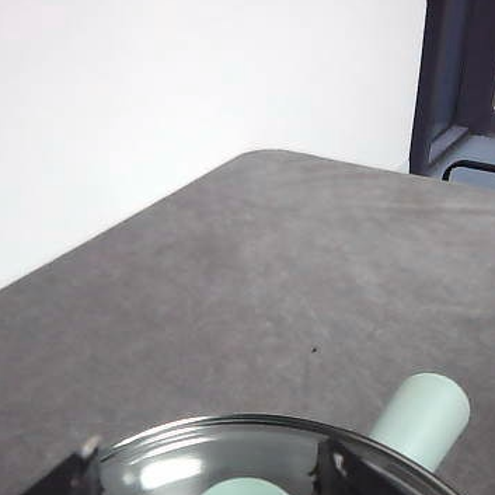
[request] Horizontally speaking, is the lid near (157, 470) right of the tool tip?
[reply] no
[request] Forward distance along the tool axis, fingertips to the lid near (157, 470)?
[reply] Around 3.6 in forward.
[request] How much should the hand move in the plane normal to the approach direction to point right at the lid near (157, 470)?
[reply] The gripper should go 0.8 in left and 2.6 in down.
